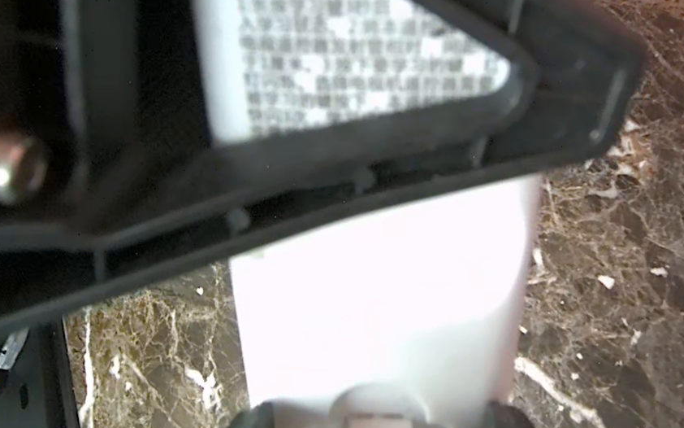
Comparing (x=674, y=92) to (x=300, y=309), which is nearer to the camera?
(x=300, y=309)

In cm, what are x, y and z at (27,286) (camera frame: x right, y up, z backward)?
(-3.5, -0.7, -6.5)

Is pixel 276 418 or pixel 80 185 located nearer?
pixel 80 185

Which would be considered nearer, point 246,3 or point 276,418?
point 246,3

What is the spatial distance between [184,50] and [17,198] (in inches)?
1.00

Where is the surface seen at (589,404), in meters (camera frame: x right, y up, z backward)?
(0.097, -0.067, -0.220)

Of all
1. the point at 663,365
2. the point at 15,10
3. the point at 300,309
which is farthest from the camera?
the point at 663,365

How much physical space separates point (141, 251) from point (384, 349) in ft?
0.135

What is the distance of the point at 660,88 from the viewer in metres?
0.238

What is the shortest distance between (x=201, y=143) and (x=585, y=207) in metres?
0.210

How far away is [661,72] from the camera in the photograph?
0.239 meters

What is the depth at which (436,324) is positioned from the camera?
0.086 metres

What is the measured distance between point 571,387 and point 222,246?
200 mm

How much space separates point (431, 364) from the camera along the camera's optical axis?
0.090 m

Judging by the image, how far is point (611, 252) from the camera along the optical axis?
23.0 centimetres

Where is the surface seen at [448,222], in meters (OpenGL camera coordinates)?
(0.015, -0.001, -0.079)

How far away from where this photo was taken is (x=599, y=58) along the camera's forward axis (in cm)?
5.8

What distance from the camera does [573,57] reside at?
0.191ft

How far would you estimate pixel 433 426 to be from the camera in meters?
0.095

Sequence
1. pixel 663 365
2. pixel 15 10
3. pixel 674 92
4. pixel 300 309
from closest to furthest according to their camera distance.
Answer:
1. pixel 15 10
2. pixel 300 309
3. pixel 663 365
4. pixel 674 92

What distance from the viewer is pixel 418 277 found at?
0.274ft

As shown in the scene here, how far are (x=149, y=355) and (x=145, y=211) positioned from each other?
0.990 feet
